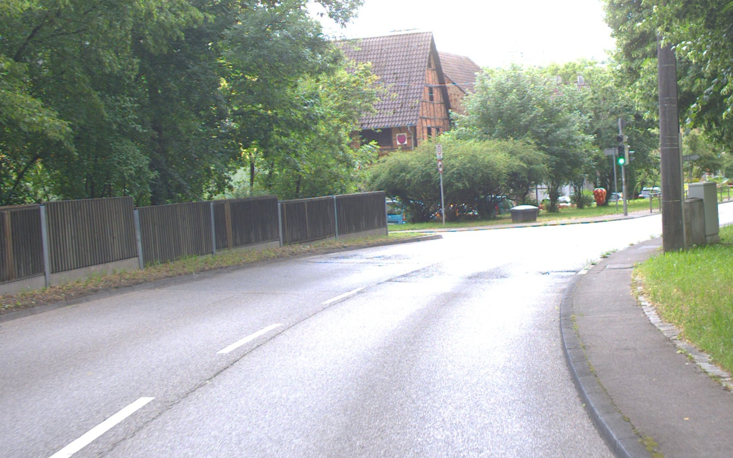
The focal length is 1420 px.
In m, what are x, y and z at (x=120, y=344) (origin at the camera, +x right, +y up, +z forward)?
(-2.52, -1.18, 14.53)

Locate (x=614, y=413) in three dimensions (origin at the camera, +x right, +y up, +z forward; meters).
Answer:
(1.67, -1.24, 9.57)

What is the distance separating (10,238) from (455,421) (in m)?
9.84

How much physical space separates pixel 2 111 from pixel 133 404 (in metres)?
14.2

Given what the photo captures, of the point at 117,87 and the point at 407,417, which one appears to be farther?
the point at 117,87

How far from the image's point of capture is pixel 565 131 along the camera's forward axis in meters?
69.2

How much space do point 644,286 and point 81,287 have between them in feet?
26.5

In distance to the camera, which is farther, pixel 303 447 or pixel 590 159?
pixel 590 159

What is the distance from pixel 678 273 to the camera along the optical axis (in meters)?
21.0

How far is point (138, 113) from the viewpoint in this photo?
81.8ft

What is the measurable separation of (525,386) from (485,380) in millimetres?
487

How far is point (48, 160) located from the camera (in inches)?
996

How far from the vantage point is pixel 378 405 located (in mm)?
10516

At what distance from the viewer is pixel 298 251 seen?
101 feet

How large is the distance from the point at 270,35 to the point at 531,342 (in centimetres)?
1282

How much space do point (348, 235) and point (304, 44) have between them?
373 inches

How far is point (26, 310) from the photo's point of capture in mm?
17436

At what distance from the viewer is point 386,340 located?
15.1 metres

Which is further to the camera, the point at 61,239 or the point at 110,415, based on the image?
the point at 61,239

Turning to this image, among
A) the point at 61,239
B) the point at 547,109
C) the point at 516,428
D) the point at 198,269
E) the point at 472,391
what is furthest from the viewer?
the point at 547,109

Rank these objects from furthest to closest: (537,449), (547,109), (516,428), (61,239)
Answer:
(547,109)
(61,239)
(516,428)
(537,449)

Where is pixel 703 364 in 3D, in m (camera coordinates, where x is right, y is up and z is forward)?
(2.81, -1.12, 11.86)

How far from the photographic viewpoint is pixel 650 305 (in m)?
17.7
